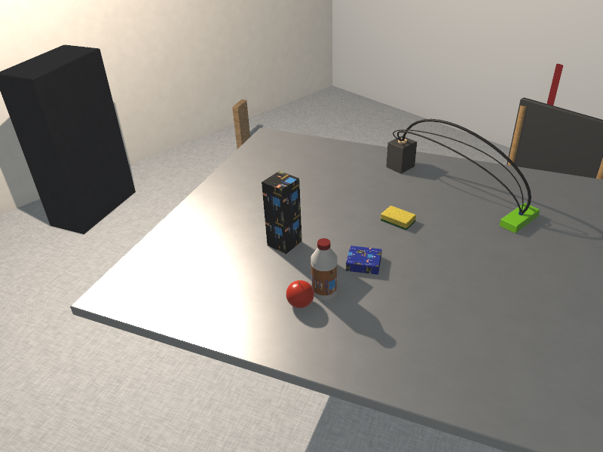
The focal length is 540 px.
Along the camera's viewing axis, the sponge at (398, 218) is 1.54 m out.
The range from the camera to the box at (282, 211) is 1.39 m.
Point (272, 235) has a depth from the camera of 1.46 m.
